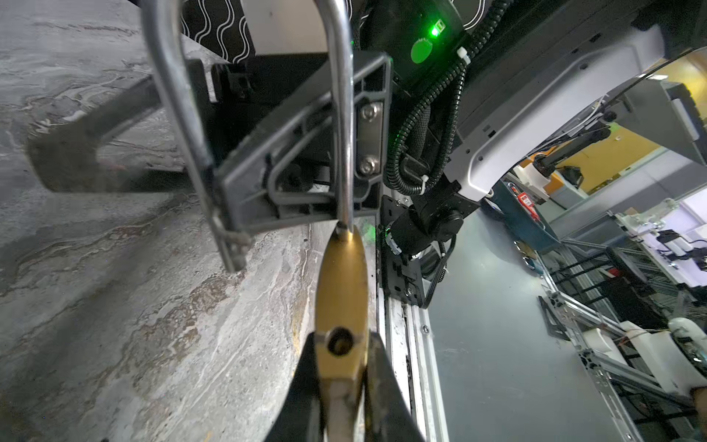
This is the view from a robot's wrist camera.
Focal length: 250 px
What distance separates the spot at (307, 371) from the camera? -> 0.06 meters
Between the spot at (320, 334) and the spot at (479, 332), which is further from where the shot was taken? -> the spot at (479, 332)
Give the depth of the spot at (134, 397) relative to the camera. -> 0.18 meters
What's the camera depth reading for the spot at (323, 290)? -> 0.07 meters
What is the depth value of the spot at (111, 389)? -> 0.17 meters
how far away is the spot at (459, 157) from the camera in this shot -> 0.29 meters
